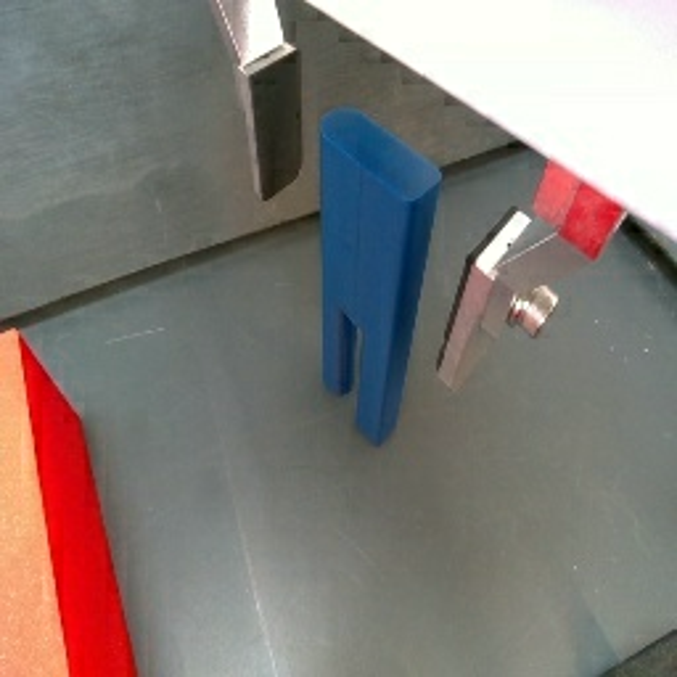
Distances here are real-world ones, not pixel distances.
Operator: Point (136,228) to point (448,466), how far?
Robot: Close to 0.183 m.
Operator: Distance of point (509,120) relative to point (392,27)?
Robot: About 0.029 m.
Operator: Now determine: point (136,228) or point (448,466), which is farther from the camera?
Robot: Looks like point (136,228).
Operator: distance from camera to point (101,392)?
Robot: I'd estimate 0.198 m.
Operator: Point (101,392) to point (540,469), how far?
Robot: It comes to 0.204 m.
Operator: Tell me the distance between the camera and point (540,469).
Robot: That's 0.179 m.
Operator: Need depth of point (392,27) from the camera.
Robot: Its depth is about 0.085 m.
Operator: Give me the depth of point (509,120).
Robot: Close to 0.075 m.
